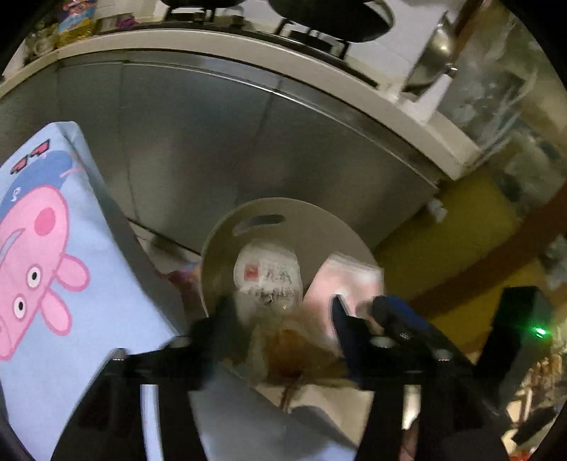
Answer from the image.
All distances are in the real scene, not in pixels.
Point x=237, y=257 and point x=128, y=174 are 53.8 cm apart.
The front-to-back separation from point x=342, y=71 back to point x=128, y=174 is 26.3 cm.
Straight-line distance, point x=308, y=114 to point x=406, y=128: 16.9 cm.
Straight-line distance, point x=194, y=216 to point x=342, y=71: 52.8 cm.
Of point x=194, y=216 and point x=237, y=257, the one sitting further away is point x=194, y=216.
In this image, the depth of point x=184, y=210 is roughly 59.2 cm.
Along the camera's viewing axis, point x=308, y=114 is 32.0 cm out.
